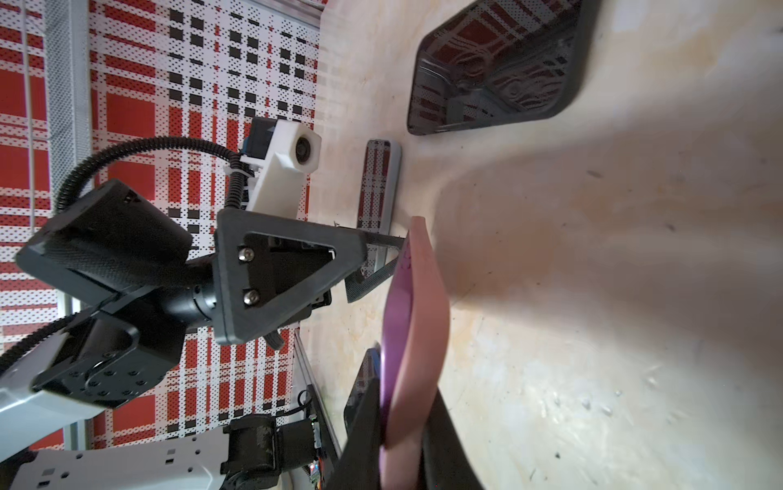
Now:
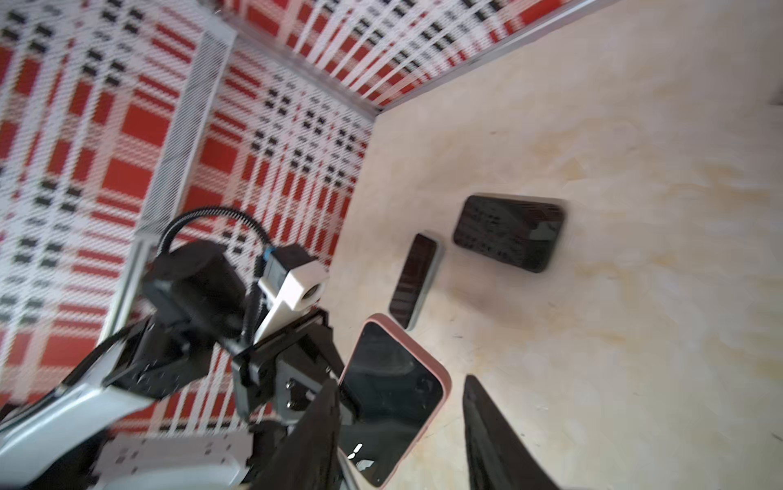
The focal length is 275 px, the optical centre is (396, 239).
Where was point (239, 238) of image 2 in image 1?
[188, 211]
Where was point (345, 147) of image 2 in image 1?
[294, 73]
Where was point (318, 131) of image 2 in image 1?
[253, 58]
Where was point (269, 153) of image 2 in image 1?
[196, 101]
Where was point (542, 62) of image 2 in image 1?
out of view
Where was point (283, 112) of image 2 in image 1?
[198, 40]
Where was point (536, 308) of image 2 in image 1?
[557, 193]
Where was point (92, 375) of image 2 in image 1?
moved
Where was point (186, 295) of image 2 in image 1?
moved
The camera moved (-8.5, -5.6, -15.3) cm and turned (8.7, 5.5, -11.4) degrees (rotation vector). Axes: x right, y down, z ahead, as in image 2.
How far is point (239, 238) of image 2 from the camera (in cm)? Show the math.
Same point in image 1: (188, 211)
Lens distortion: small
Corrected for the turn = (188, 211) rotated by (-8.7, -5.5, 11.4) degrees = (154, 206)
Shift in x = 154 - 239 = -85 px
Pixels from centre = 154 - 396 = -242 px
Depth = (focal length · move right - pixels from centre · move ahead) / shift = (275 · (-8.5) - (-242) · (-15.3)) / (-85) = (-2337.5 - 3702.6) / (-85) = -6040.1 / (-85) = 71.1 cm
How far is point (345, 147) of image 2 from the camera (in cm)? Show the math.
Same point in image 1: (294, 73)
Lens distortion: small, but non-square pixels can throw off triangulation
Depth ≈ 84.3 cm
